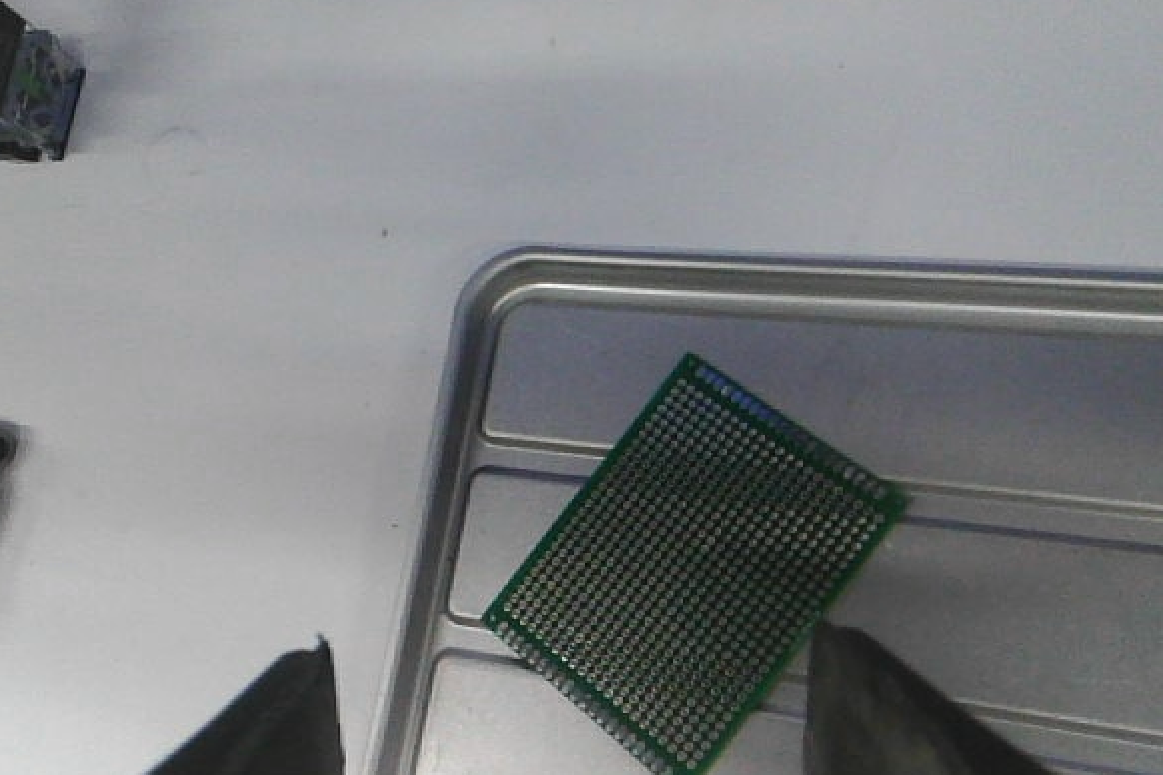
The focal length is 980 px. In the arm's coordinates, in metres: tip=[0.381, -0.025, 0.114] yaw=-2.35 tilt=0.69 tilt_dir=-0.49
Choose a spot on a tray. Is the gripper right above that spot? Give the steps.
Tray: at (517, 305)
Going straight down, the gripper lands at: (687, 730)
Gap right in the image: about -0.037 m
Gap up in the image: about 0.104 m
Image right, in the arm's axes = (cos(yaw), sin(yaw)) = (cos(-2.35), sin(-2.35)) = (-0.703, -0.711)
Image up, in the arm's axes = (-sin(yaw), cos(yaw)) = (0.711, -0.703)
Move = gap right * image right + gap up * image up = -0.037 * (-0.703, -0.711) + 0.104 * (0.711, -0.703) = (0.100, -0.047) m
Goal = tip + move = (0.381, -0.025) + (0.100, -0.047) = (0.481, -0.072) m
Distance to move = sqrt(0.100^2 + (-0.047)^2) = 0.110 m
Lined up (within 0.02 m)? 0.110 >= 0.02, so no
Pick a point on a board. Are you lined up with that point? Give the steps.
Board: at (697, 569)
Going straight down, the gripper lands at: (687, 730)
Gap right in the image: about 0.004 m
Gap up in the image: about 0.034 m
Image right, in the arm's axes = (cos(yaw), sin(yaw)) = (cos(-2.35), sin(-2.35)) = (-0.703, -0.711)
Image up, in the arm's axes = (-sin(yaw), cos(yaw)) = (0.711, -0.703)
Move = gap right * image right + gap up * image up = 0.004 * (-0.703, -0.711) + 0.034 * (0.711, -0.703) = (0.021, -0.027) m
Goal = tip + move = (0.381, -0.025) + (0.021, -0.027) = (0.402, -0.052) m
Distance to move = sqrt(0.021^2 + (-0.027)^2) = 0.034 m
Lined up (within 0.02 m)? 0.034 >= 0.02, so no
